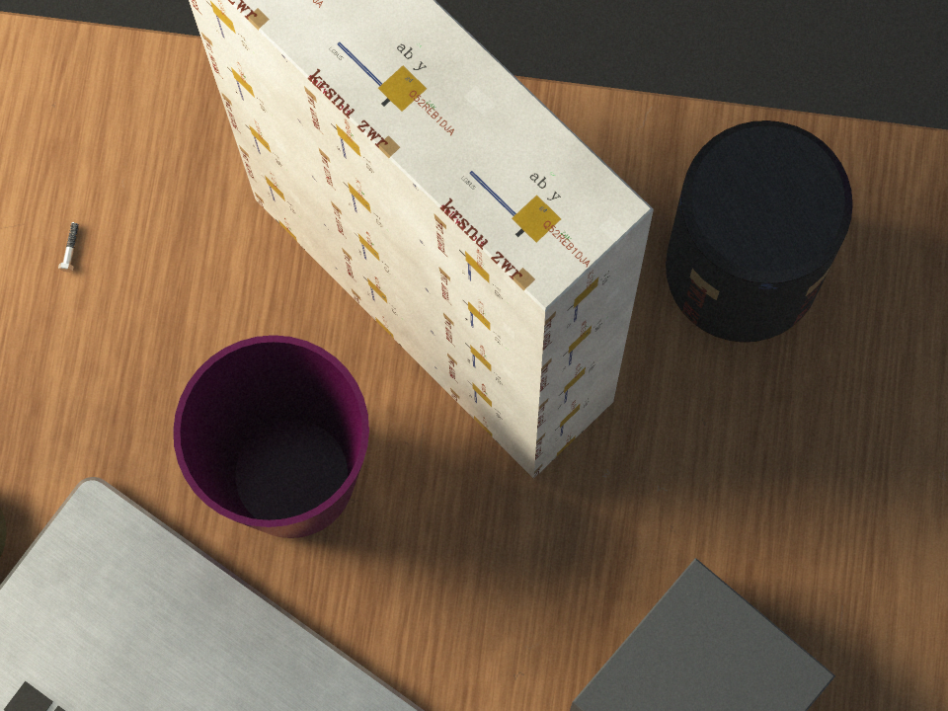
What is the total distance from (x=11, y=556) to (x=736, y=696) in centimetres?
34.1

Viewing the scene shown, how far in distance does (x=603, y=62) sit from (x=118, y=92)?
2.664 feet

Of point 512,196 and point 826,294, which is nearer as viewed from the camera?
point 512,196

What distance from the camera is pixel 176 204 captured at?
44.00 inches

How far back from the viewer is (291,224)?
42.72 inches

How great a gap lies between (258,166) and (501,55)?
2.871ft

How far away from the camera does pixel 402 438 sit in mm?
1088

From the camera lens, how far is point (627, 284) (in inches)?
34.52

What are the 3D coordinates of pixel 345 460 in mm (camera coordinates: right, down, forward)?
(-60, 49, 1082)

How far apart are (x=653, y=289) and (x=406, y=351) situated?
0.12 metres

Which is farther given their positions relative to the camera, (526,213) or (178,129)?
(178,129)

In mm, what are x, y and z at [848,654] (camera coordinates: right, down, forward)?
(172, 137, 1061)

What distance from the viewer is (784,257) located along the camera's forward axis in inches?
39.10

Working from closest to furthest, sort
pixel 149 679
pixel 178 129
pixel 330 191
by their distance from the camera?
pixel 330 191, pixel 149 679, pixel 178 129

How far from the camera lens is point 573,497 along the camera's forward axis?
1080 millimetres

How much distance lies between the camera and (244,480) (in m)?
1.08

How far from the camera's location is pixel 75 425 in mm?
1092

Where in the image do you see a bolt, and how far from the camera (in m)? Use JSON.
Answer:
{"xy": [69, 249], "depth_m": 1.107}

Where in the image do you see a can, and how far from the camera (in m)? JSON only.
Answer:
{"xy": [756, 229], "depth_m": 0.996}
